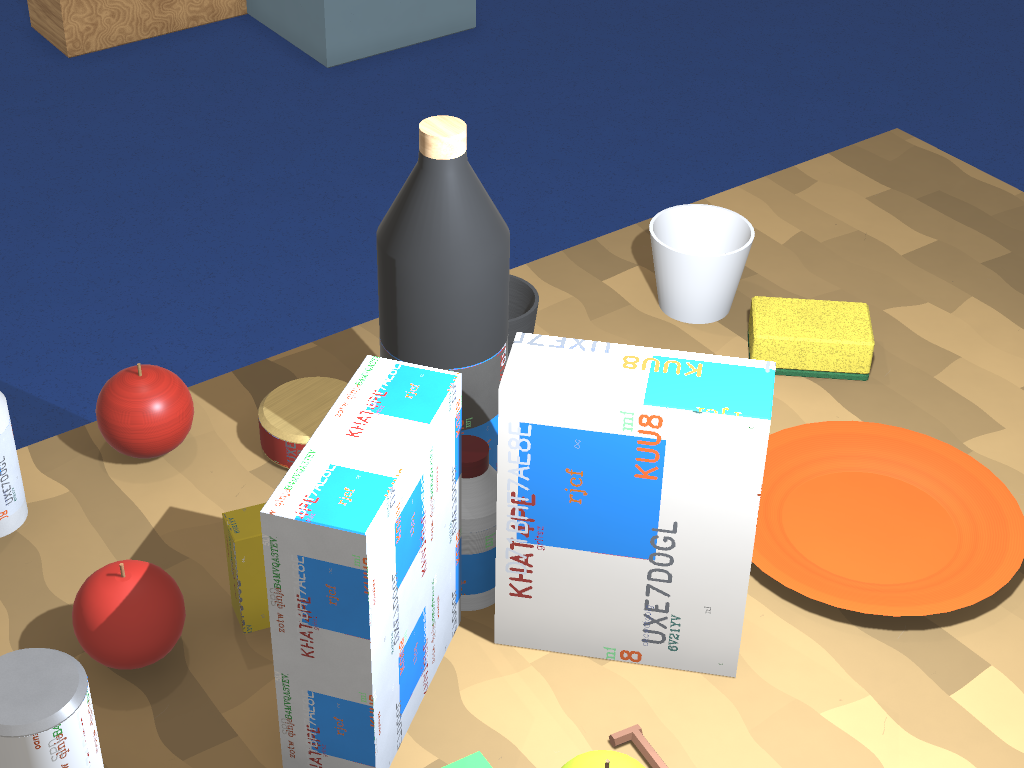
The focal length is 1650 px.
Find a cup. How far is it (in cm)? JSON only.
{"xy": [697, 276], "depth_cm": 138.8}
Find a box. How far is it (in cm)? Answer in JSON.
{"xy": [628, 500], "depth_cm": 101.3}
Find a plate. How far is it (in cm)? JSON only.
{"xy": [884, 520], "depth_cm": 121.0}
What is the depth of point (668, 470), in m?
0.99
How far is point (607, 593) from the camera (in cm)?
105.9
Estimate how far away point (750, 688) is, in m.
1.07
